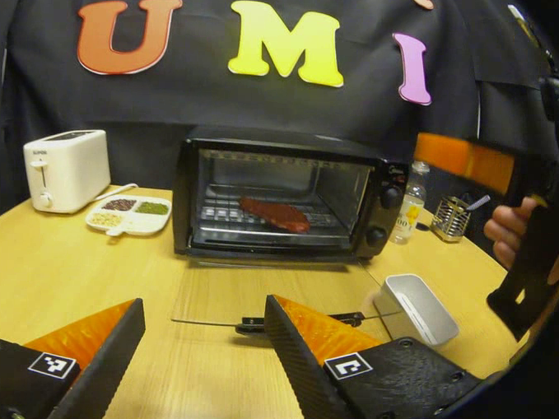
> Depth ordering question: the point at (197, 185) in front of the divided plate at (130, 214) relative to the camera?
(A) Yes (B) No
(A)
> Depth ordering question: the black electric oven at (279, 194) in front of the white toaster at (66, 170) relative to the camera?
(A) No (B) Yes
(A)
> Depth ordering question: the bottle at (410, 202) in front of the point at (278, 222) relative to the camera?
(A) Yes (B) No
(B)
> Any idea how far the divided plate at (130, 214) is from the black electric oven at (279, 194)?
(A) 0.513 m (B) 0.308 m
(B)
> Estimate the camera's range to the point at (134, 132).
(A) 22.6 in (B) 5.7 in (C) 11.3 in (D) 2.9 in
(A)
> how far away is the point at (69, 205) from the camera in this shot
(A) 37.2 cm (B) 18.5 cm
(A)
